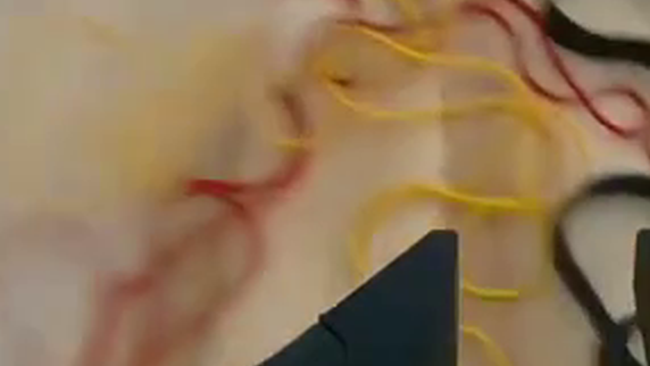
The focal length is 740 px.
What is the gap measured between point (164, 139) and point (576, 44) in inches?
5.83

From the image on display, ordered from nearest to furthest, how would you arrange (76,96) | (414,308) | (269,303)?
(414,308), (269,303), (76,96)

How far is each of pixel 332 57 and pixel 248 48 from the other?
0.030 metres

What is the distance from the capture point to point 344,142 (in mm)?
255

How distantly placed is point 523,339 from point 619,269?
1.56 inches

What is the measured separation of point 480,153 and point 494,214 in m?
0.023

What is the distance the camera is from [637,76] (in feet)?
0.837

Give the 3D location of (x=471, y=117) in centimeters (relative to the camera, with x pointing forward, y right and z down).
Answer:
(25.5, 5.2, -2.3)

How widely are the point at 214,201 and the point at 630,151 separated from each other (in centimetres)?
14.2

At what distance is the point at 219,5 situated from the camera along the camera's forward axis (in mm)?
280

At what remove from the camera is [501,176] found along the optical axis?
0.806ft

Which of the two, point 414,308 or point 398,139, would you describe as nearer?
point 414,308

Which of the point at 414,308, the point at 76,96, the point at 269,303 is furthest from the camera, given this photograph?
the point at 76,96

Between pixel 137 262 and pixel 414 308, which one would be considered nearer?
pixel 414 308

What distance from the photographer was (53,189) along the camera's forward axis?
0.257 meters

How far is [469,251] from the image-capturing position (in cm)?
23.7

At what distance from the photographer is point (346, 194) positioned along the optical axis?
0.248m

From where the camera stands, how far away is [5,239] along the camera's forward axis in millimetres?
252

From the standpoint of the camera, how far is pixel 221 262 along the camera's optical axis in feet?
0.797

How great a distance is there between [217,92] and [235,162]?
0.092 ft

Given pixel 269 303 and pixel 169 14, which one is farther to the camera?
pixel 169 14

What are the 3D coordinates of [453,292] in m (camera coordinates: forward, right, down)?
(0.088, 0.016, 0.013)

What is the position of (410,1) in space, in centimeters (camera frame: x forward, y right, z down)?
(27.5, 3.2, -6.9)
